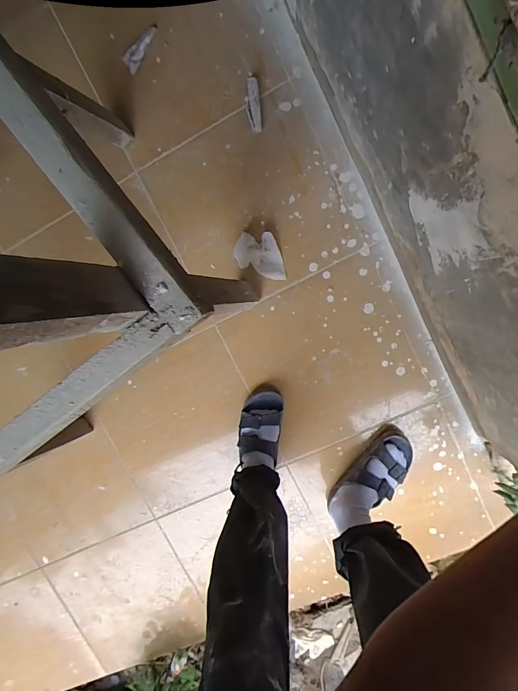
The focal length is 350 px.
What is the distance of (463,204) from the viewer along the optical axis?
0.46m

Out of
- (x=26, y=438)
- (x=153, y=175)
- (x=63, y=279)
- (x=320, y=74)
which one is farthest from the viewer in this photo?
(x=153, y=175)

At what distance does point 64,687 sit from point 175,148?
1515 millimetres

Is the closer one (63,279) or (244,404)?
(63,279)

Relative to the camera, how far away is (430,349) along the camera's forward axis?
2.679 ft

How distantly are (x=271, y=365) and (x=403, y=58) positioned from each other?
599 mm

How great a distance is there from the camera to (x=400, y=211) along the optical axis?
66.0 centimetres

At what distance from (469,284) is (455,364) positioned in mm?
265

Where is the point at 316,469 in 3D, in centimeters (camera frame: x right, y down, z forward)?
(14.6, 31.2, 88.2)

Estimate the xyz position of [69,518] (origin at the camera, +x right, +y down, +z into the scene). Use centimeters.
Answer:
(-53.0, 48.4, 97.6)

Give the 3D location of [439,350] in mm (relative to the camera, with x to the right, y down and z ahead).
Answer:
(413, 10, 800)

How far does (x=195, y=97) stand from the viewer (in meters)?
0.78

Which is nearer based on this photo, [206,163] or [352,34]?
[352,34]

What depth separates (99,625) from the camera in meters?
0.98

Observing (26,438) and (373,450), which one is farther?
(373,450)

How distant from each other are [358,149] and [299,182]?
0.14 m

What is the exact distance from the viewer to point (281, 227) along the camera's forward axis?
80.6 cm

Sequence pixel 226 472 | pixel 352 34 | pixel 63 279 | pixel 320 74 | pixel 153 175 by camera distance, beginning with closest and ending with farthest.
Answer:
1. pixel 63 279
2. pixel 352 34
3. pixel 320 74
4. pixel 153 175
5. pixel 226 472

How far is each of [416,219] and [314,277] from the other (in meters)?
0.26

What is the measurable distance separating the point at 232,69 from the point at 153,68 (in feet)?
0.57

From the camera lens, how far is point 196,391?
2.884 ft

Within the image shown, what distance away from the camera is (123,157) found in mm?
808

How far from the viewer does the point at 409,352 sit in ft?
2.71
